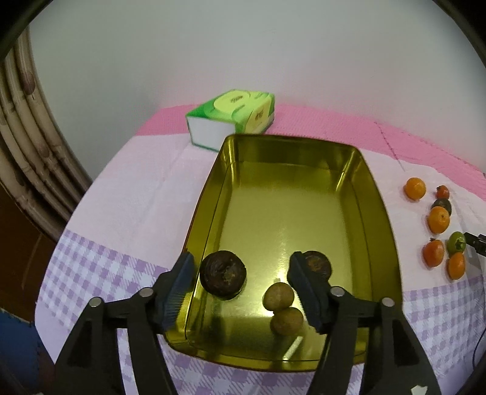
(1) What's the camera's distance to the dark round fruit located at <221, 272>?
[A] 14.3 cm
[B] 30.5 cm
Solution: [A]
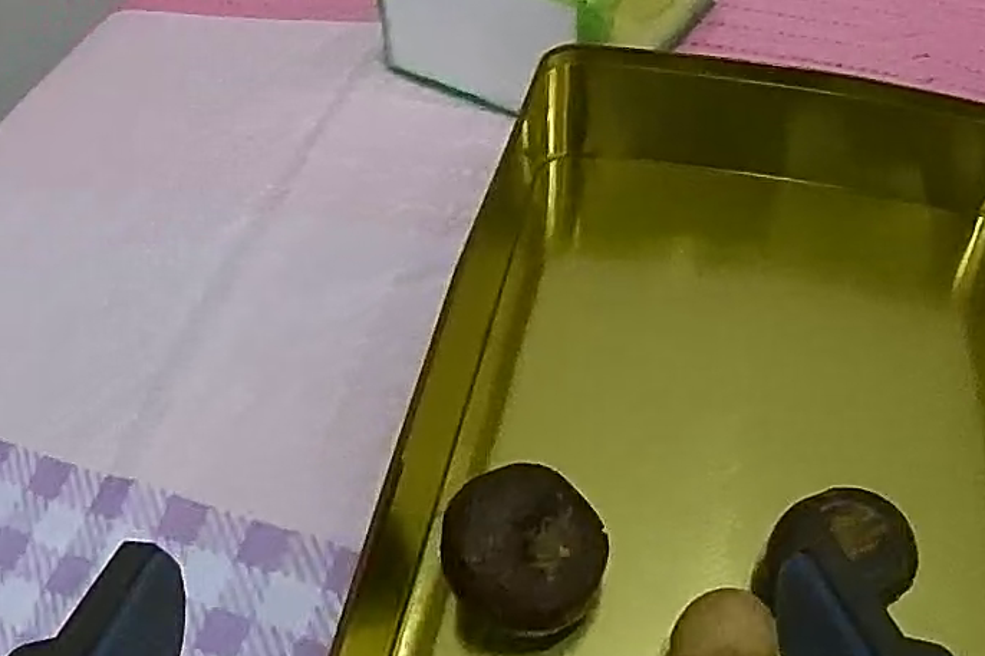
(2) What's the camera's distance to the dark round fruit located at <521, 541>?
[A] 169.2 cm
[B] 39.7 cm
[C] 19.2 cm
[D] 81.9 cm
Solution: [C]
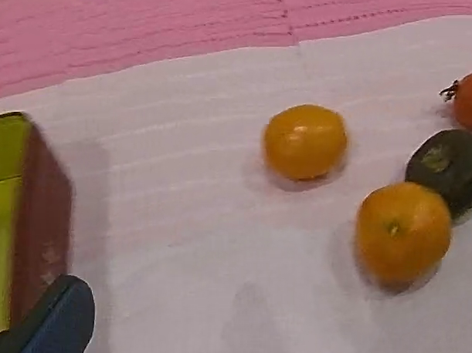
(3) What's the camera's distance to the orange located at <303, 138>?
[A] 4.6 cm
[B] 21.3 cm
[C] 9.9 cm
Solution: [B]
